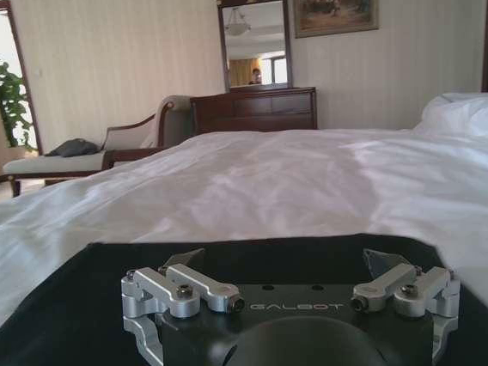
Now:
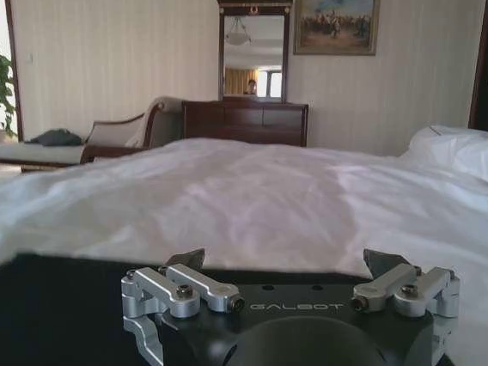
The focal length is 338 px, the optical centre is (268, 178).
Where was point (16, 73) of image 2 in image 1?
[28, 89]
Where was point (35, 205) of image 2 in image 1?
[79, 208]
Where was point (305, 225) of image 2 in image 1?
[329, 201]
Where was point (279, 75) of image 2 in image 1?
[283, 60]
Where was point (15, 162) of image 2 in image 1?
[38, 176]
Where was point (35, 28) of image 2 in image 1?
[40, 43]
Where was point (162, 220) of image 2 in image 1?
[196, 209]
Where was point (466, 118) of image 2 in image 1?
[479, 82]
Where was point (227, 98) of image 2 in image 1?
[233, 90]
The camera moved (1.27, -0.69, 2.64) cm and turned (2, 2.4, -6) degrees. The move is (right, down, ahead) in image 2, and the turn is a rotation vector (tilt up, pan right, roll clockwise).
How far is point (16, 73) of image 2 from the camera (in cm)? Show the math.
Match in image 1: (28, 89)
Lens distortion: small
With the camera's turn undone = (28, 89) rotated by (-2, -2.4, 6) degrees = (19, 73)
Parallax in x = 19 - 16 = 3 px, too small to triangulate
Estimated depth ≈ 375.6 cm
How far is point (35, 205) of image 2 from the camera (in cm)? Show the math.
Match in image 1: (79, 208)
Lens distortion: small
With the camera's turn undone = (79, 208) rotated by (-2, -2.4, 6) degrees = (57, 200)
Parallax in x = 57 - 35 = 22 px
Pixels from centre = 57 - 268 = -211 px
Depth = (focal length · move right - pixels from centre · move ahead) / parallax = (338 · 1.27 - (-211) · 2.64) / 22 = (429.26 - (-557.04)) / 22 = 986.3 / 22 = 44.8 cm
